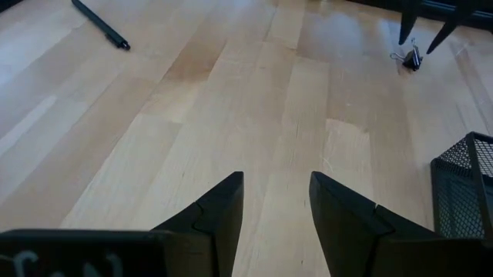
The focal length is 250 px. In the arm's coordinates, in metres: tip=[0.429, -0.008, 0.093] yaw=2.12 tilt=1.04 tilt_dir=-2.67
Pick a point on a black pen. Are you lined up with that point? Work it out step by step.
Black pen: pixel (113, 37)
Where the gripper would land if lowered straight down: (245, 249)
Error right in the picture ≈ -0.167 m
Error up in the picture ≈ 0.235 m
Picture right, in the arm's axes = (cos(yaw), sin(yaw)) = (cos(2.12), sin(2.12)) = (-0.522, 0.853)
Picture up, in the arm's axes = (-sin(yaw), cos(yaw)) = (-0.853, -0.522)
Move = error right × picture right + error up × picture up = -0.167 × (-0.522, 0.853) + 0.235 × (-0.853, -0.522) = (-0.113, -0.265) m
Target = tip + move = (0.429, -0.008) + (-0.113, -0.265) = (0.316, -0.273) m
Length of the move = √((-0.113)² + (-0.265)²) = 0.288 m
Lined up (within 0.02 m)? 0.288 ≥ 0.02, so no
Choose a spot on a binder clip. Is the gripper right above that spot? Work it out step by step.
Binder clip: pixel (411, 61)
Where the gripper would land if lowered straight down: (245, 249)
Error right in the picture ≈ 0.226 m
Error up in the picture ≈ 0.249 m
Picture right, in the arm's axes = (cos(yaw), sin(yaw)) = (cos(2.12), sin(2.12)) = (-0.522, 0.853)
Picture up, in the arm's axes = (-sin(yaw), cos(yaw)) = (-0.853, -0.522)
Move = error right × picture right + error up × picture up = 0.226 × (-0.522, 0.853) + 0.249 × (-0.853, -0.522) = (-0.330, 0.063) m
Target = tip + move = (0.429, -0.008) + (-0.330, 0.063) = (0.099, 0.055) m
Length of the move = √((-0.330)² + 0.063²) = 0.336 m
Lined up (within 0.02 m)? 0.336 ≥ 0.02, so no
